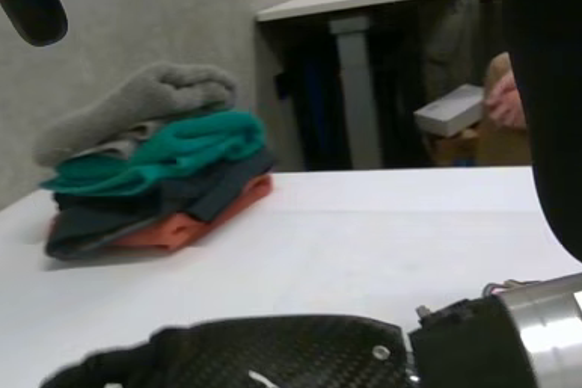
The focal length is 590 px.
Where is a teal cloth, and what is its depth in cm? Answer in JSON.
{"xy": [187, 145], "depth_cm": 61.7}
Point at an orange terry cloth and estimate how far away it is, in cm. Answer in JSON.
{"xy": [177, 231], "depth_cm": 63.7}
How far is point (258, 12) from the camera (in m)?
1.808
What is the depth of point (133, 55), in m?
1.235
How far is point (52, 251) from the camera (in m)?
0.639
